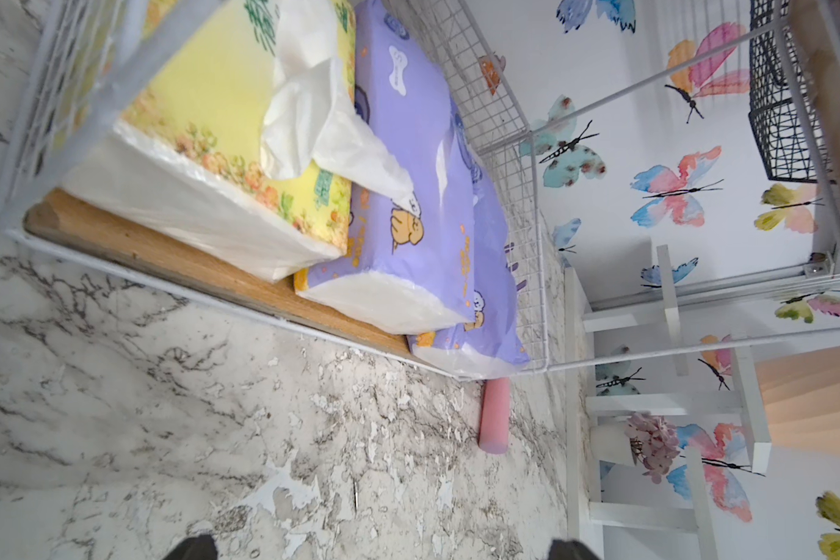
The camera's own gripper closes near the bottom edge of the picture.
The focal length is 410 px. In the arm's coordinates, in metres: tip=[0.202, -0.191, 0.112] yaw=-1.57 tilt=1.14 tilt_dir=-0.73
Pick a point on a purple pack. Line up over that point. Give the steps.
Purple pack: at (398, 284)
Where the gripper would land: (154, 520)
Gap right in the picture ≈ 0.058 m
Gap up in the picture ≈ 0.089 m
Picture right, in the arm's axes = (cos(yaw), sin(yaw)) = (cos(-1.57), sin(-1.57)) = (0.001, -1.000)
Picture up, in the arm's axes = (-sin(yaw), cos(yaw)) = (1.000, 0.001)
Move = gap right * picture right + gap up * picture up = 0.058 * (0.001, -1.000) + 0.089 * (1.000, 0.001) = (0.089, -0.058) m
New position = tip + move = (0.202, -0.191) + (0.089, -0.058) = (0.291, -0.249) m
Distance to move = sqrt(0.089^2 + (-0.058)^2) = 0.106 m
Lined up before the move (within 0.02 m)? 0.106 >= 0.02, so no
